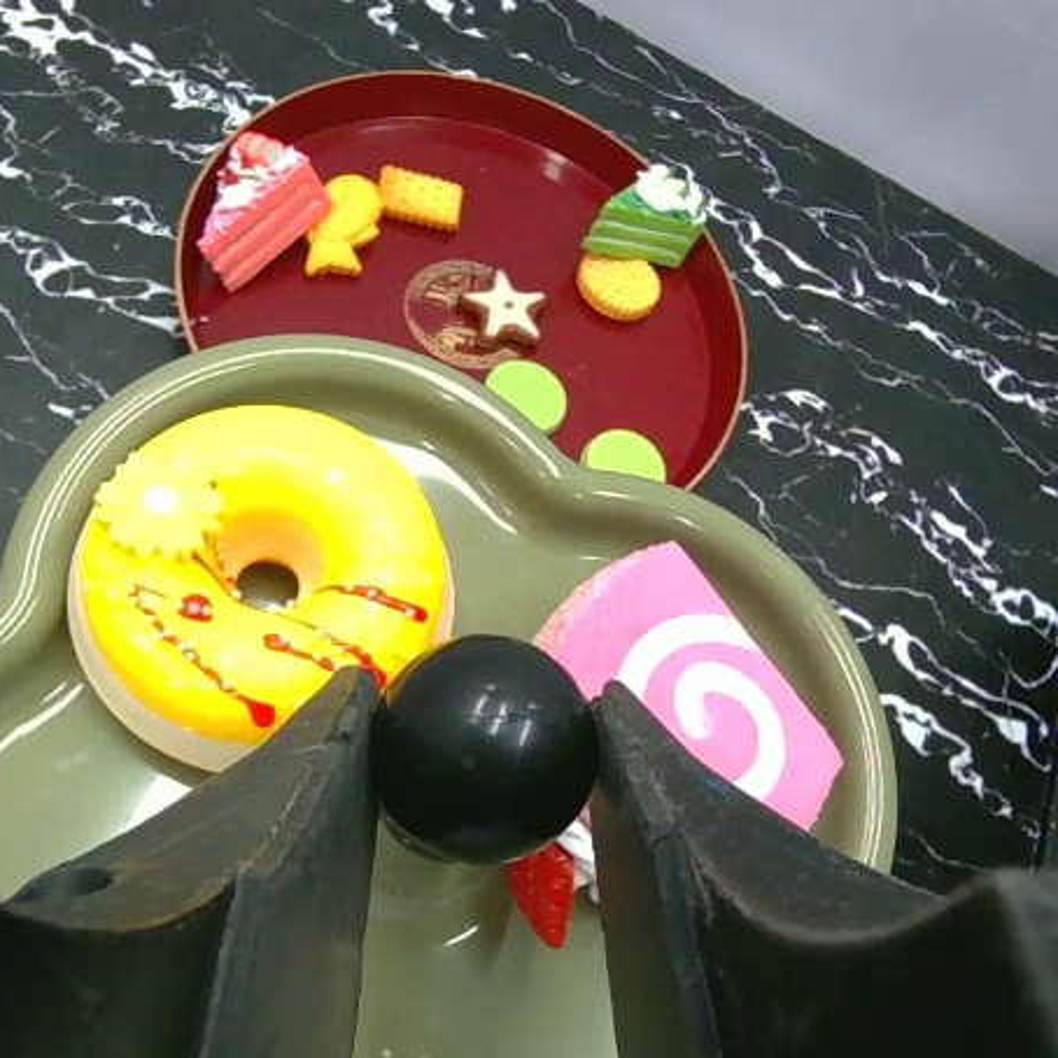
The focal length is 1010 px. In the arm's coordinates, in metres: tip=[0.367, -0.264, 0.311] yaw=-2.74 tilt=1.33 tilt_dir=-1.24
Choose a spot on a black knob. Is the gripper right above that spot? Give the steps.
Black knob: at (485, 735)
Going straight down, the gripper lands at: (483, 688)
Gap right in the image: about -0.006 m
Gap up in the image: about -0.014 m
Image right, in the arm's axes = (cos(yaw), sin(yaw)) = (cos(-2.74), sin(-2.74)) = (-0.920, -0.391)
Image up, in the arm's axes = (-sin(yaw), cos(yaw)) = (0.391, -0.920)
Move = gap right * image right + gap up * image up = -0.006 * (-0.920, -0.391) + (-0.014) * (0.391, -0.920) = (0.000, 0.015) m
New position = tip + move = (0.367, -0.264) + (0.000, 0.015) = (0.367, -0.249) m
Distance to move = sqrt(0.000^2 + 0.015^2) = 0.015 m
Lined up (within 0.02 m)? 0.015 < 0.02, so yes
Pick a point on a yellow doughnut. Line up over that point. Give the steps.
Yellow doughnut: at (259, 483)
Going straight down, the gripper lands at: (483, 688)
Gap right in the image: about -0.035 m
Gap up in the image: about 0.040 m
Image right, in the arm's axes = (cos(yaw), sin(yaw)) = (cos(-2.74), sin(-2.74)) = (-0.920, -0.391)
Image up, in the arm's axes = (-sin(yaw), cos(yaw)) = (0.391, -0.920)
Move = gap right * image right + gap up * image up = -0.035 * (-0.920, -0.391) + 0.040 * (0.391, -0.920) = (0.048, -0.023) m
New position = tip + move = (0.367, -0.264) + (0.048, -0.023) = (0.415, -0.287) m
Distance to move = sqrt(0.048^2 + (-0.023)^2) = 0.053 m
Lined up before the move (within 0.02 m)? 0.053 >= 0.02, so no
